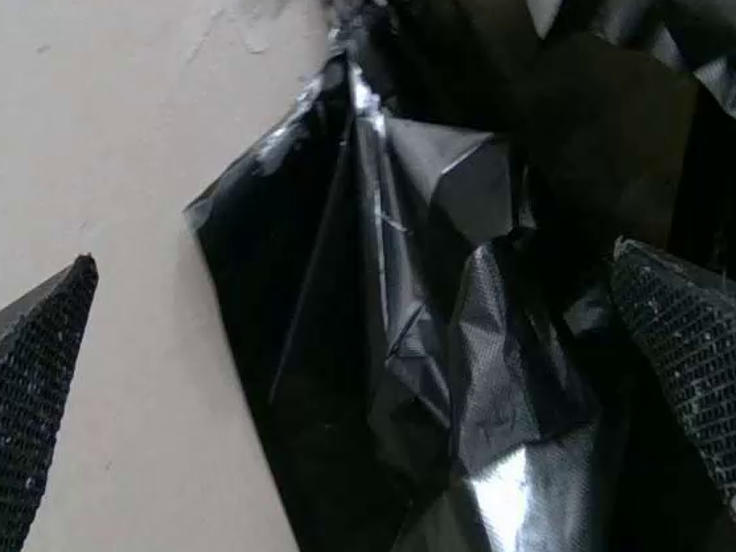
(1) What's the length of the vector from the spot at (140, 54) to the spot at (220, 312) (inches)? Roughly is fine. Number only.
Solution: 5
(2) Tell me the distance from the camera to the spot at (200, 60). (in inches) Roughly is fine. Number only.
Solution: 14
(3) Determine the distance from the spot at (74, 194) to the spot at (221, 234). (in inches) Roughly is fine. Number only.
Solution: 3
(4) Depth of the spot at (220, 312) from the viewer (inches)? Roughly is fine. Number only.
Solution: 14
